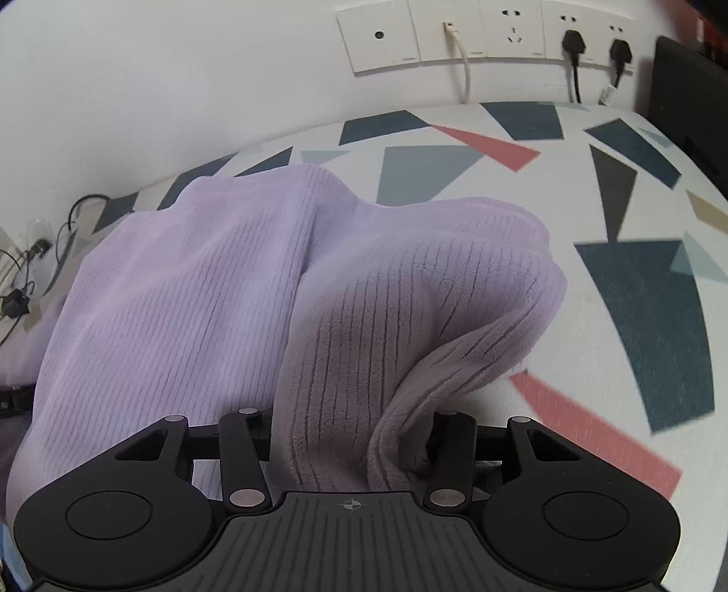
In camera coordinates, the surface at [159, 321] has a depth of 13.0 centimeters.
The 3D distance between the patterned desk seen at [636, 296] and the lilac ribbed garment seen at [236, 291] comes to 23.7 centimeters.
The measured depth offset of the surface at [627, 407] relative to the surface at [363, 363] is 3.8 centimeters.
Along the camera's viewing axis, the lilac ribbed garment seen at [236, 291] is 13.7 centimeters out.
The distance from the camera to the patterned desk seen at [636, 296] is 16.3 centimeters.
